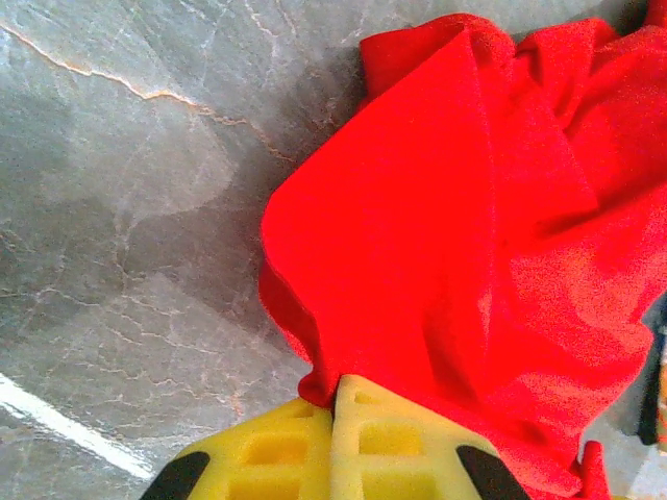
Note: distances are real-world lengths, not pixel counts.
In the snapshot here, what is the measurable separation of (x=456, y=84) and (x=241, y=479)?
0.145 meters

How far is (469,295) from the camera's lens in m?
0.172

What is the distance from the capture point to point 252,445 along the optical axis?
0.067 m

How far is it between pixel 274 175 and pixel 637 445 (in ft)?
2.407

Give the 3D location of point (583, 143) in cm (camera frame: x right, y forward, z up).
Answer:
(13.0, 20.7, 5.5)

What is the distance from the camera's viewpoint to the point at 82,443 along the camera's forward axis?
0.135 metres

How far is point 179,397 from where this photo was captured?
15.2cm

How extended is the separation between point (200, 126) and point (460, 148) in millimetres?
96

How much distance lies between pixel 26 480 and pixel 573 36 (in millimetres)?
300

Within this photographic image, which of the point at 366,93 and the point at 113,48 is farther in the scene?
the point at 366,93

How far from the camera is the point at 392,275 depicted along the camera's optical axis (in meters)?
0.167

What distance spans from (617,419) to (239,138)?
60.5 centimetres

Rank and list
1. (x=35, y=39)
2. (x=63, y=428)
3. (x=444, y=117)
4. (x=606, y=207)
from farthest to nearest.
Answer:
(x=606, y=207), (x=444, y=117), (x=63, y=428), (x=35, y=39)

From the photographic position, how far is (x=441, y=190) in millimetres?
163

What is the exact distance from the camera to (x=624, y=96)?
0.210m

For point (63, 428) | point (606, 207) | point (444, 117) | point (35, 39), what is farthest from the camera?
point (606, 207)

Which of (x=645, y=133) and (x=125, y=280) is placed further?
(x=645, y=133)

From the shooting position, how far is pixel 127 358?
138mm

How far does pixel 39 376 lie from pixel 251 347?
71 mm

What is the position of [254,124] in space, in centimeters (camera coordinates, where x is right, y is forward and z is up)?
(-2.6, 14.7, 4.5)

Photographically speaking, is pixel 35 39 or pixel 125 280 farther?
pixel 125 280

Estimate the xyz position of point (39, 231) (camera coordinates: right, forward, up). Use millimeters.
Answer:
(-82, 116, 5)

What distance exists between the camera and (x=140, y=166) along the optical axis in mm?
127
